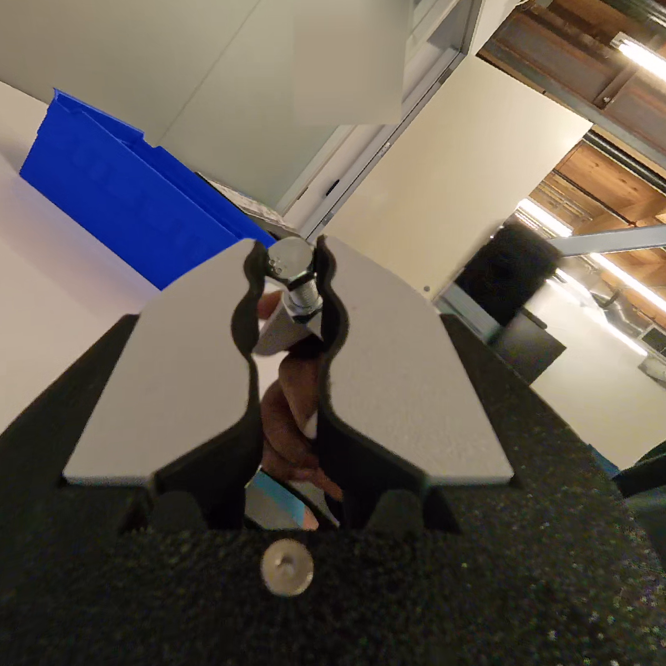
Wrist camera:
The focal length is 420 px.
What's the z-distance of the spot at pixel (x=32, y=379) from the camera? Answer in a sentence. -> The camera is separated from the spot at pixel (x=32, y=379) by 0.229 metres.
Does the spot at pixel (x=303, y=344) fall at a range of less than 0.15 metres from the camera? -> no
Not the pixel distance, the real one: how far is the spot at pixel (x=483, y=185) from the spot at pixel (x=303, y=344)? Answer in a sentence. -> The distance from the spot at pixel (x=483, y=185) to the spot at pixel (x=303, y=344) is 2.940 metres.
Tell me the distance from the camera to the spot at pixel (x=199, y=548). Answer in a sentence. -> Looking through the camera, the spot at pixel (x=199, y=548) is about 0.054 metres away.
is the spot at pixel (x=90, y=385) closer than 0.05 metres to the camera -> no
